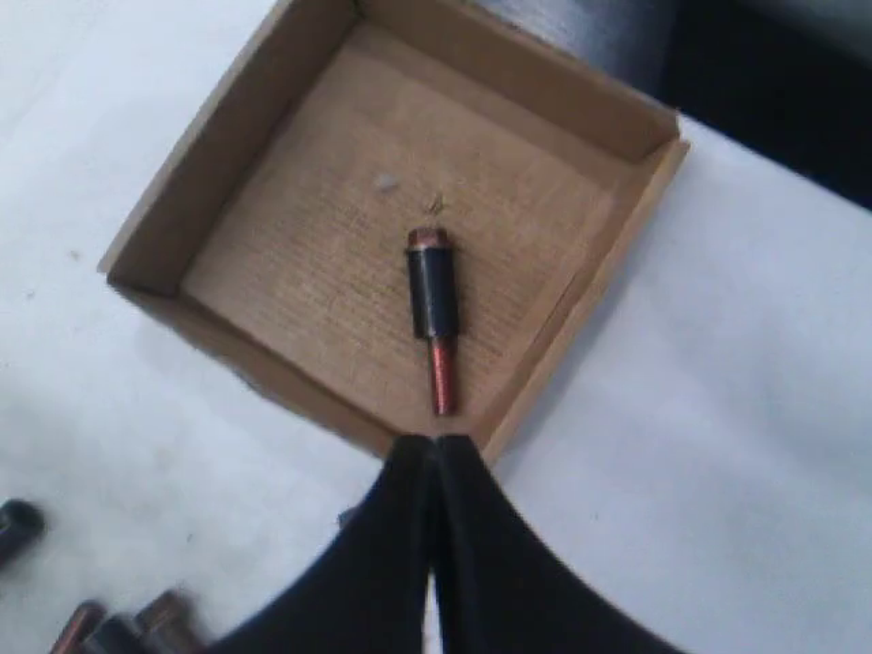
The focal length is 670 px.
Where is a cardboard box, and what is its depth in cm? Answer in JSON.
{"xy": [262, 244], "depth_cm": 28.0}
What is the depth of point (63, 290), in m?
0.28
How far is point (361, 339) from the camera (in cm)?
27.1
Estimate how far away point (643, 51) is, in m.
0.28
